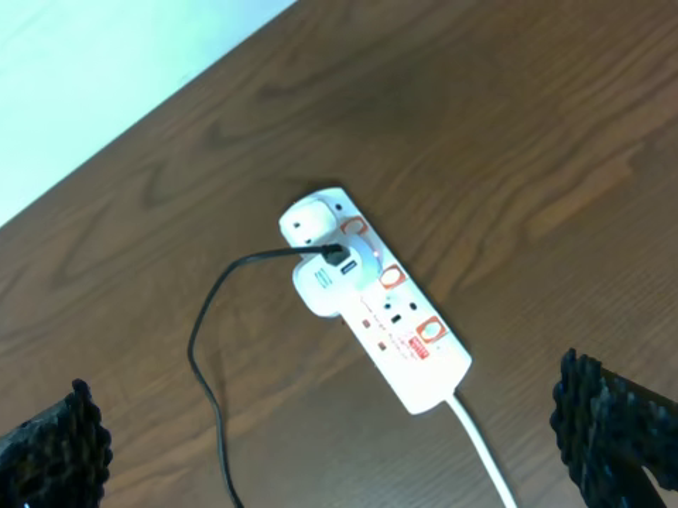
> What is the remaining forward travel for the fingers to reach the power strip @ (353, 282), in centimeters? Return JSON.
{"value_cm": 24.8}
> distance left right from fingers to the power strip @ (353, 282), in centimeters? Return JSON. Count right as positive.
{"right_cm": 3.0}
